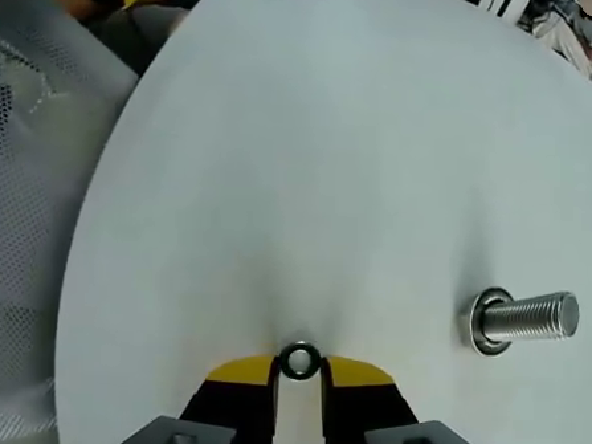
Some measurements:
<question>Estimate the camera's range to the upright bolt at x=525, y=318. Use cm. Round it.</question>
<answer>Close to 8 cm.</answer>
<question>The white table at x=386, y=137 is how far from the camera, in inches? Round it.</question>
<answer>The depth is 6 in.</answer>
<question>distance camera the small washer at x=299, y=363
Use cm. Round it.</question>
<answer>About 12 cm from the camera.</answer>
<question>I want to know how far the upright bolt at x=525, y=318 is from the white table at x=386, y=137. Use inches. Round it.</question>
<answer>Approximately 5 in.</answer>
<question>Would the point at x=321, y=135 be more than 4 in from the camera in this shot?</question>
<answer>Yes.</answer>
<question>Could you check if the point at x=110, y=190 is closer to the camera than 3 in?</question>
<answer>No.</answer>
